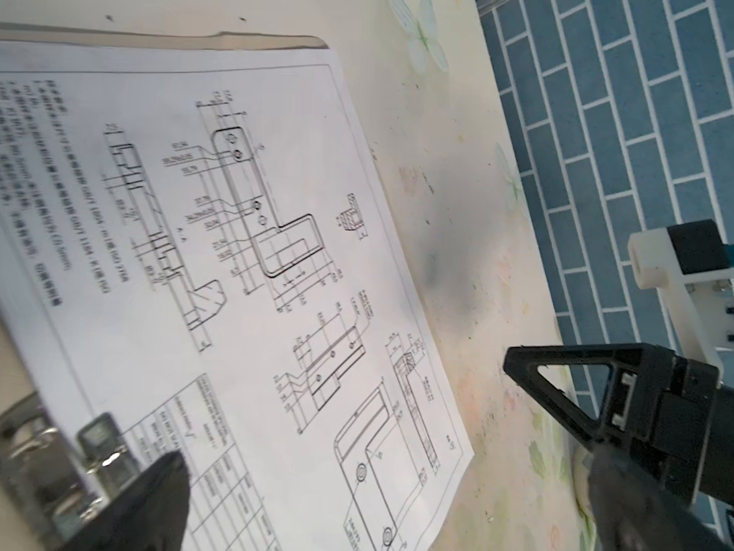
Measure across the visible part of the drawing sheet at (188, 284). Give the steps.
Actual size ≈ 21.4 cm
Opposite edges: (15, 344), (391, 214)
Size in the image = √((391 − 15)² + (344 − 214)²) = 398 px
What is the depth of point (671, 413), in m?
0.195
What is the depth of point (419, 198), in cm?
35.0
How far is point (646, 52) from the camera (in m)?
0.563
